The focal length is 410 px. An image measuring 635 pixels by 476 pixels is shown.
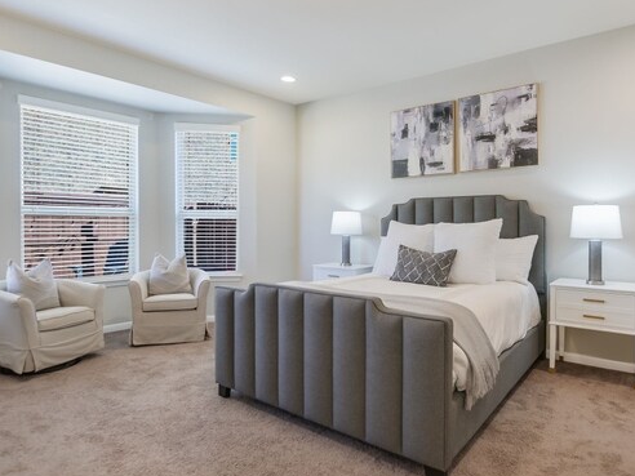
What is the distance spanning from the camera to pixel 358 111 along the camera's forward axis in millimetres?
4736

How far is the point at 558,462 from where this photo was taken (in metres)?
1.92

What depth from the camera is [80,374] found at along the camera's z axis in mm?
3344

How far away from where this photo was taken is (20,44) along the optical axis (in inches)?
129

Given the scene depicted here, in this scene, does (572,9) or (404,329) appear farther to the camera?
(572,9)

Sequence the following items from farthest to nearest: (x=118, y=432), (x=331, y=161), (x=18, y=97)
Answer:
(x=331, y=161) → (x=18, y=97) → (x=118, y=432)

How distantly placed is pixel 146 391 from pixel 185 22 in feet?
8.91

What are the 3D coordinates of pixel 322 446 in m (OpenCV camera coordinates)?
(0.03, 1.07, 2.15)

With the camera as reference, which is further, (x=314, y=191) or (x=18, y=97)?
(x=314, y=191)

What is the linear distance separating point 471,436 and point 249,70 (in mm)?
3724

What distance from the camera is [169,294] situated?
4291 millimetres

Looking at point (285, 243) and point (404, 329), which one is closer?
point (404, 329)

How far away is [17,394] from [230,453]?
1801 mm

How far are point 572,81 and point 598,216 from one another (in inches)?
48.4

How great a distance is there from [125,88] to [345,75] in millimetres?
2142

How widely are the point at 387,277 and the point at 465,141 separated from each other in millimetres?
1562

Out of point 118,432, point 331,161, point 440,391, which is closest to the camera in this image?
point 440,391

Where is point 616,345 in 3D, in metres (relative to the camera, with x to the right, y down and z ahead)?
(2.38, 0.85, 3.09)

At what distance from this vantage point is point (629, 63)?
2.97 m

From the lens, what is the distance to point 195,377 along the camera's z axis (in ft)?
10.6

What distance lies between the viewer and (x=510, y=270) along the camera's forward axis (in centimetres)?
328

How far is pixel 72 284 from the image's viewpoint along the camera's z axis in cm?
388

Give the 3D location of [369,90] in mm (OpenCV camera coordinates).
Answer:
(610, -1693, 4613)
